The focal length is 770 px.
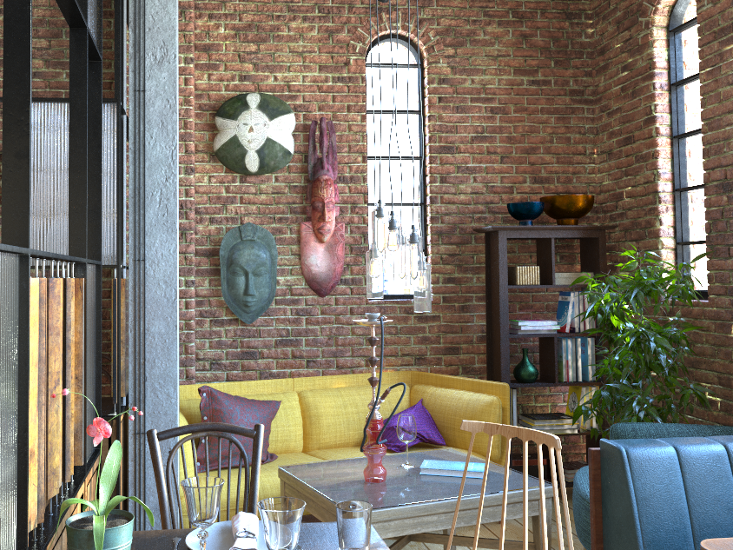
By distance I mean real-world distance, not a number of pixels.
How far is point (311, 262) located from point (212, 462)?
4.80 ft

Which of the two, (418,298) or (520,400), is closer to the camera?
(418,298)

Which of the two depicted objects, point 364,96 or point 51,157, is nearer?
point 51,157

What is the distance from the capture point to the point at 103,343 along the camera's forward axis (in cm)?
461

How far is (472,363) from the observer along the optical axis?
5.12 meters

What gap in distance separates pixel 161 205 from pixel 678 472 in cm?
217

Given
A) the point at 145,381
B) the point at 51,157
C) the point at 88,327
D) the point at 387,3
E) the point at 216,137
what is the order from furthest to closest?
the point at 387,3, the point at 216,137, the point at 145,381, the point at 51,157, the point at 88,327

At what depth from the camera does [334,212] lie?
191 inches

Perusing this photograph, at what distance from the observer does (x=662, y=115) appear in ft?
15.3

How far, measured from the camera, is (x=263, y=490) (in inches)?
147

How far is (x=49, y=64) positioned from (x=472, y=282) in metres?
3.04

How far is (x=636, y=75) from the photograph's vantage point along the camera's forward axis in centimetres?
482

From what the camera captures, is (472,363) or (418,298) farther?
(472,363)

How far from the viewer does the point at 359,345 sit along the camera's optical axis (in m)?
4.96

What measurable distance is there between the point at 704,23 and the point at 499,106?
134 centimetres

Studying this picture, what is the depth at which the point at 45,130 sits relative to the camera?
114 inches

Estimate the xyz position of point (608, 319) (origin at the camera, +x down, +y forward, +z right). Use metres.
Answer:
(0.24, 4.40, 1.32)

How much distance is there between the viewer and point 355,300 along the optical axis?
4.95 m

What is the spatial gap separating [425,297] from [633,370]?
4.47 feet

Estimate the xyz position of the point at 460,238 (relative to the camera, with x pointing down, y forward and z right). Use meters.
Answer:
(-0.24, 5.11, 0.61)

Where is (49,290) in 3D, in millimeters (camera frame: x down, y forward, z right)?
(37, 1683, -722)

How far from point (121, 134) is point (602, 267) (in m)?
3.11

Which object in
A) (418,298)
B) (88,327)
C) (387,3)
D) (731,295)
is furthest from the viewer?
(387,3)
